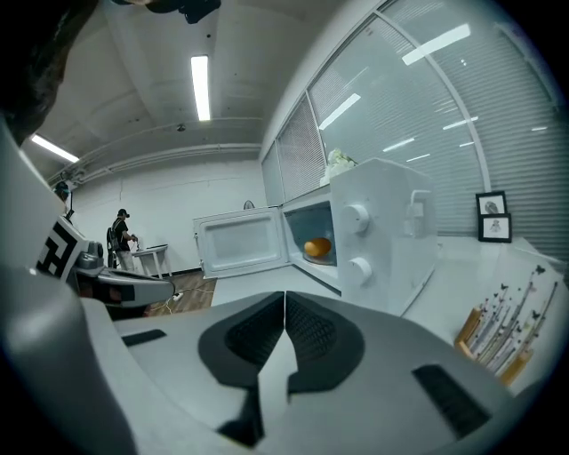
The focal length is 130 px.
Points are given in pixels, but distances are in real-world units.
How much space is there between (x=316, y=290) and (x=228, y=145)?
10.786 feet

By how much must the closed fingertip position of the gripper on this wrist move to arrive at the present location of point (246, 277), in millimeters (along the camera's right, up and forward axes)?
(-137, -146, 377)

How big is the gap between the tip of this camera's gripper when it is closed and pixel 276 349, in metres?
0.153

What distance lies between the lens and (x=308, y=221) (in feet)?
1.908

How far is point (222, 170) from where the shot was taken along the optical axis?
2.974 metres

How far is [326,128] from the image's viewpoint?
42.18 inches

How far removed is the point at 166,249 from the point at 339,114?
3930mm

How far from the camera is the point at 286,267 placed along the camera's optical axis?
533 millimetres

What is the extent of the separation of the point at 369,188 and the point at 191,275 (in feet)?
11.355

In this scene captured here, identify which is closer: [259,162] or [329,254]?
[329,254]

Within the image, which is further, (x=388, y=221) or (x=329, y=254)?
(x=329, y=254)

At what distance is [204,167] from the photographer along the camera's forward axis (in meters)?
2.838

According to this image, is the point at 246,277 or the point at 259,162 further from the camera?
the point at 259,162

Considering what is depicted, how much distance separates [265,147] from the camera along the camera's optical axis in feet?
8.561

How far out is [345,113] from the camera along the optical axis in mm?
837

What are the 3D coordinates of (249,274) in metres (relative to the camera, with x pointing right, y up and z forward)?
(-0.142, -0.195, 0.514)

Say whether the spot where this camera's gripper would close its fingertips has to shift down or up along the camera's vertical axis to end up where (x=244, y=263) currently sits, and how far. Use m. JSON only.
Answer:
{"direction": "down", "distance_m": 0.096}

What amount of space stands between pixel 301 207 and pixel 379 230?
0.836 ft

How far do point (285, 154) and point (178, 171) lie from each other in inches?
106.38

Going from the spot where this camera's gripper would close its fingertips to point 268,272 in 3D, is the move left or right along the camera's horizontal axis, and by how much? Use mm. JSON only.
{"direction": "left", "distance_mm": 58}

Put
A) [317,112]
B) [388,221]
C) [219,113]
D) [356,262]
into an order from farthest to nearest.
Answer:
[219,113], [317,112], [356,262], [388,221]

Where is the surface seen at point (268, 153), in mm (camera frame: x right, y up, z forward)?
(-322, 1494, 2560)

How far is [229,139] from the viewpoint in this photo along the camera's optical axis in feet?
8.998

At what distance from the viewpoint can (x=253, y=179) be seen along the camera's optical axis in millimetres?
3190

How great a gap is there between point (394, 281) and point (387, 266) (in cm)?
2.7

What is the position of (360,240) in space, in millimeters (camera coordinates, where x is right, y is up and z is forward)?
(105, -20, 171)

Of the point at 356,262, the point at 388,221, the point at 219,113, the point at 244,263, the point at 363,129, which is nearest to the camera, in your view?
the point at 388,221
